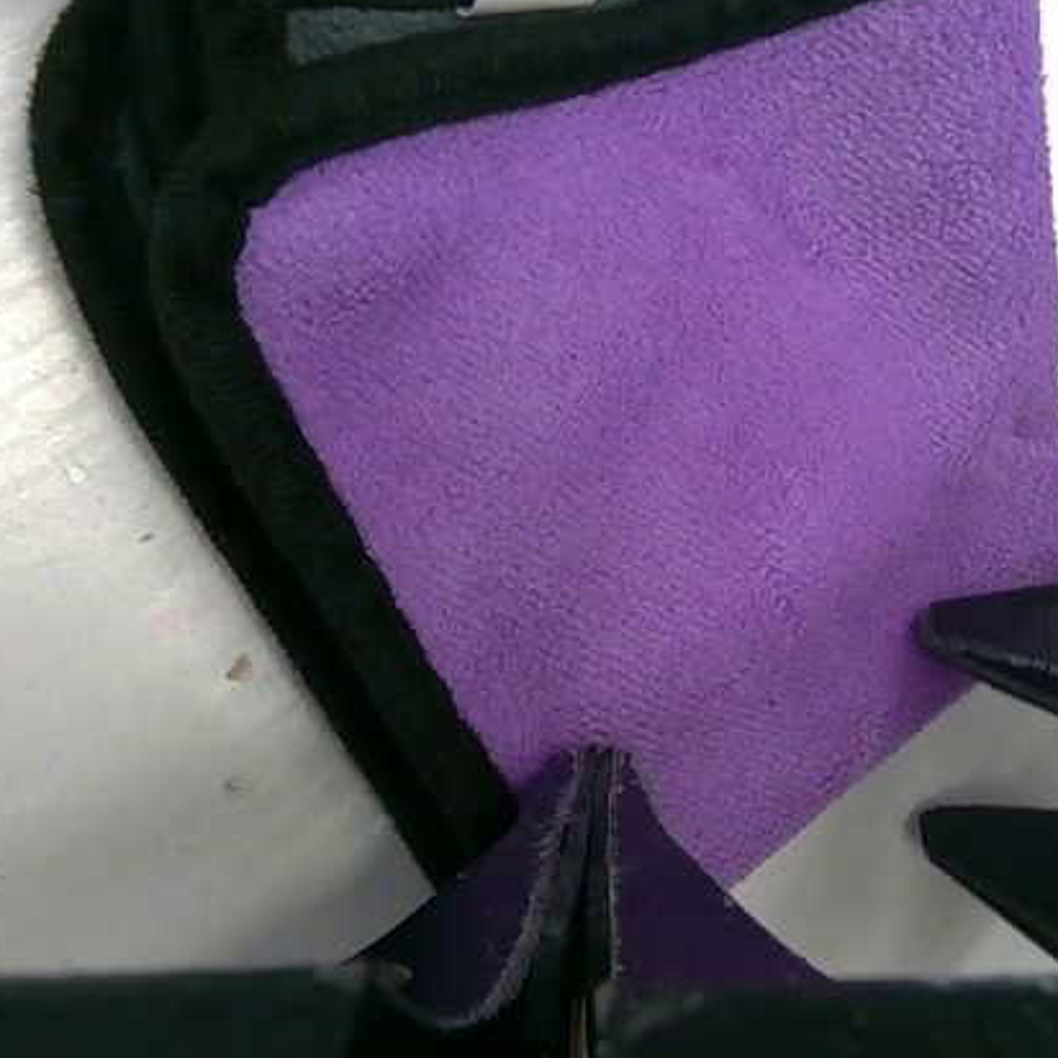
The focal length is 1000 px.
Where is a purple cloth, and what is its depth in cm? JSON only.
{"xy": [668, 368], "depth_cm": 15.5}
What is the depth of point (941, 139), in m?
0.171
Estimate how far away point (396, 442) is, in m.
0.133
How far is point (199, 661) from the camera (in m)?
0.129
